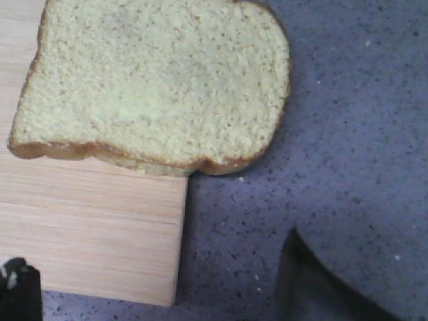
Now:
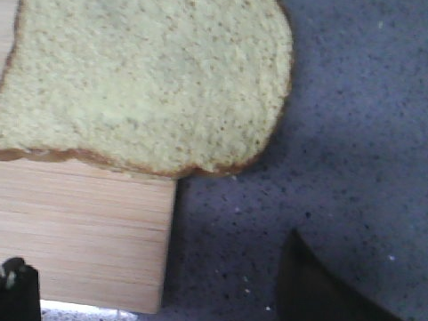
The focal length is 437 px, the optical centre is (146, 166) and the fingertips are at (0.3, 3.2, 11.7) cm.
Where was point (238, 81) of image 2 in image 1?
[242, 83]
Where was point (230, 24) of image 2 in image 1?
[231, 35]
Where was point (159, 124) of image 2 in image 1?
[171, 121]
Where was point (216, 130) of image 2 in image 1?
[223, 126]
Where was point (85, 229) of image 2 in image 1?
[102, 222]
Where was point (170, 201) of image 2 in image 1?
[182, 196]
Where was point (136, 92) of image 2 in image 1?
[149, 92]
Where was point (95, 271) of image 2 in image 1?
[111, 262]
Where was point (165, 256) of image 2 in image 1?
[178, 248]
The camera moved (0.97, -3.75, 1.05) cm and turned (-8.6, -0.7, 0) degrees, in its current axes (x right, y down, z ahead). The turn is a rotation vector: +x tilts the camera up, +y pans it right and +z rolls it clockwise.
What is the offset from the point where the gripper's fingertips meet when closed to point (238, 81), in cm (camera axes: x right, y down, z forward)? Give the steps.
Match in image 1: (242, 83)
Lens distortion: small
With the camera's turn undone = (242, 83) rotated by (8.6, 0.7, 0) degrees = (252, 12)
Shift in y = 12 - 81 = -69 px
Pixels from centre = 12 - 166 = -154 px
Depth = (focal length × move down - pixels from centre × move ahead) / shift = (437 × (-3.75) - (-154) × 1.05) / (-69) = (-1638.75 - (-161.7)) / (-69) = -1477.05 / (-69) = 21.4 cm
Right of the camera = (x - centre x) × depth / focal length = (238 - 146) × 21.4 / 437 = 4.5 cm
Down from the camera = (y - centre y) × depth / focal length = (81 - 166) × 21.4 / 437 = -4.2 cm
Offset = (right, down, depth) - fingertips = (4.5, -4.2, 21.4) - (0.3, 3.2, 11.7) = (4.2, -7.4, 9.7) cm
Is that point where the fingertips would close? no
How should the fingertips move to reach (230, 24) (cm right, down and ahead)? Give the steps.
Match in image 1: (231, 35)
Lens distortion: small
With the camera's turn undone = (231, 35) rotated by (8.6, 0.7, 0) degrees = (242, -41)
Shift in y = -41 - 24 = -65 px
Pixels from centre = -41 - 166 = -207 px
Depth = (focal length × move down - pixels from centre × move ahead) / shift = (437 × (-3.75) - (-207) × 1.05) / (-65) = (-1638.75 - (-217.35)) / (-65) = -1421.4 / (-65) = 21.9 cm
Right of the camera = (x - centre x) × depth / focal length = (230 - 146) × 21.9 / 437 = 4.2 cm
Down from the camera = (y - centre y) × depth / focal length = (24 - 166) × 21.9 / 437 = -7.1 cm
Offset = (right, down, depth) - fingertips = (4.2, -7.1, 21.9) - (0.3, 3.2, 11.7) = (3.9, -10.3, 10.2) cm
Is that point where the fingertips would close? no
